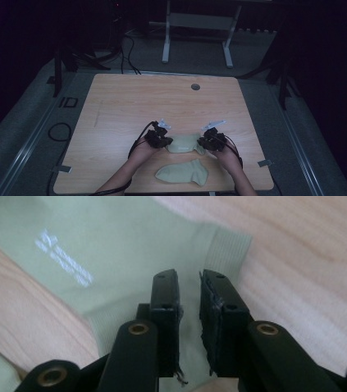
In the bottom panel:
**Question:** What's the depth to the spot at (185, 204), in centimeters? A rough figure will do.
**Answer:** About 14 centimeters

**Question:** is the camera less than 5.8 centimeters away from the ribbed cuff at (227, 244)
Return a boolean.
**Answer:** False

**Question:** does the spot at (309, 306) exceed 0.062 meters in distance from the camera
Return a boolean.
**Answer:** True

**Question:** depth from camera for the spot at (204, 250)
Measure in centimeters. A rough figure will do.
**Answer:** About 12 centimeters

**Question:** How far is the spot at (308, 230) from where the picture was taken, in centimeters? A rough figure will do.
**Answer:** About 14 centimeters

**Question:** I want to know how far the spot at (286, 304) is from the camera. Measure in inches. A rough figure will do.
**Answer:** About 5 inches

